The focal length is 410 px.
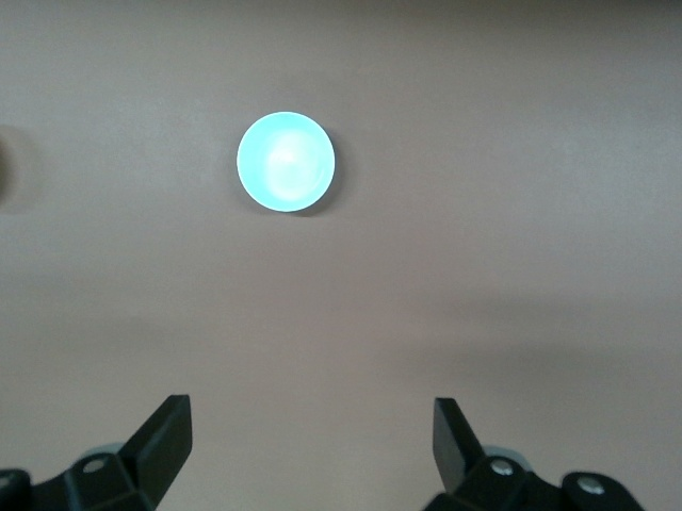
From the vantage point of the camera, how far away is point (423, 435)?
0.580 metres

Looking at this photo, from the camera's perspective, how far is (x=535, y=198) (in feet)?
1.777

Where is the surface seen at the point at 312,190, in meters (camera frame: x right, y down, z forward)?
(-0.040, -0.087, 0.535)

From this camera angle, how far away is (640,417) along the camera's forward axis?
1.855 feet

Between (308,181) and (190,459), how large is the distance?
0.438 meters

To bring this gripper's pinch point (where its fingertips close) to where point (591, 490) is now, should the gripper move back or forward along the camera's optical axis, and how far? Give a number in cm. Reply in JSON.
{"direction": "back", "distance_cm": 7.0}

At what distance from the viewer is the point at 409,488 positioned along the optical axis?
59.1 cm

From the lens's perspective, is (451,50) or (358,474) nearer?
(451,50)

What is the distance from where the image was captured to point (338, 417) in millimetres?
583

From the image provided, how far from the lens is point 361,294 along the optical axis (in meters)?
0.564

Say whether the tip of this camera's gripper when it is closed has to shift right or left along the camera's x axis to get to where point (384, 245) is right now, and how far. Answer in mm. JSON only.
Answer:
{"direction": "right", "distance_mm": 65}

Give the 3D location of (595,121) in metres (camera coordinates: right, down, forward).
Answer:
(0.325, -0.175, 0.528)

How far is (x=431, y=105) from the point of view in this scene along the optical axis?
0.535 m

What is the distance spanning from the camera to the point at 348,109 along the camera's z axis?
1.769 feet

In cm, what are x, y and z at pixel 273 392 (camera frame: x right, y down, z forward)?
(-10.0, 19.2, 58.3)

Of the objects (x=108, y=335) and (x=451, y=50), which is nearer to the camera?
(x=451, y=50)

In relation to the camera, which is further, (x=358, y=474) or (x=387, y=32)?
(x=358, y=474)

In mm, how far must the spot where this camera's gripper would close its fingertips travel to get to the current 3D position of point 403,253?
408

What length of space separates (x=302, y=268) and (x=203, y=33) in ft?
1.099

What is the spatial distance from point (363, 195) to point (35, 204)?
45.5 cm

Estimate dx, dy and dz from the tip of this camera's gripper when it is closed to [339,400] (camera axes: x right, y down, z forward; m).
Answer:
(0.005, 0.143, 0.416)

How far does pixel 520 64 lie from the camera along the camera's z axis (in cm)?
52.4

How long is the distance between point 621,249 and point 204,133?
1.896 feet

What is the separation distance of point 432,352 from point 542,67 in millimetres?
401

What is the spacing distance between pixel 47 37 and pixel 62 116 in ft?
0.333
